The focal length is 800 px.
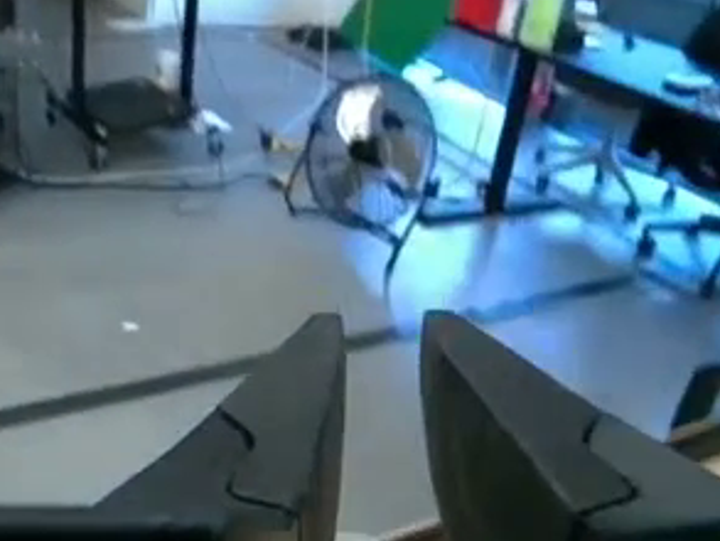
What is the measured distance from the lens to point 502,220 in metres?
3.67

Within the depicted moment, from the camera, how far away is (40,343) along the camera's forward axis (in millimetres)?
2244

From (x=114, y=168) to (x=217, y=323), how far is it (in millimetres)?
1280

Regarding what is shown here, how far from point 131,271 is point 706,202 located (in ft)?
9.03

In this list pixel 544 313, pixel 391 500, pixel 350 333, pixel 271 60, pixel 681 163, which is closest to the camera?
pixel 391 500

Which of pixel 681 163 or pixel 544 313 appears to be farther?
pixel 681 163

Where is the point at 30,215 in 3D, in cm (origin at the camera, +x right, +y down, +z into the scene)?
(-125.5, -21.0, 293.8)

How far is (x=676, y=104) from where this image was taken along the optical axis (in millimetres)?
2415

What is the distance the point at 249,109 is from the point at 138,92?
72.6cm

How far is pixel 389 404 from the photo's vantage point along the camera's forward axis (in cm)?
231.8

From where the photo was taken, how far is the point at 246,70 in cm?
493.6

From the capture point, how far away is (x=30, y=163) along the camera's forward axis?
3.34 metres

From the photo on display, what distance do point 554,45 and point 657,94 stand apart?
56.3 centimetres

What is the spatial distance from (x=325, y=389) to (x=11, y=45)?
10.667 ft

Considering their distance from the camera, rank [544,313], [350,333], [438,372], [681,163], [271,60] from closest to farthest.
[438,372]
[350,333]
[544,313]
[681,163]
[271,60]

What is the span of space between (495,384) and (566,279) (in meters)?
3.25

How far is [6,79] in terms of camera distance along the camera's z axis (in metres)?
3.07

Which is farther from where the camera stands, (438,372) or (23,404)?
(23,404)

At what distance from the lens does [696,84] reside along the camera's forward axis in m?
2.65

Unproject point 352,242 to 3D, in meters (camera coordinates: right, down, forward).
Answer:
(-0.036, -0.117, 3.196)

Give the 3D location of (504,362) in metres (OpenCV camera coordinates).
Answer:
(0.016, 0.010, 0.089)

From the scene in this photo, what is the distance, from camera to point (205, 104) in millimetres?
4330

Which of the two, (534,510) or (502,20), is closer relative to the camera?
(534,510)
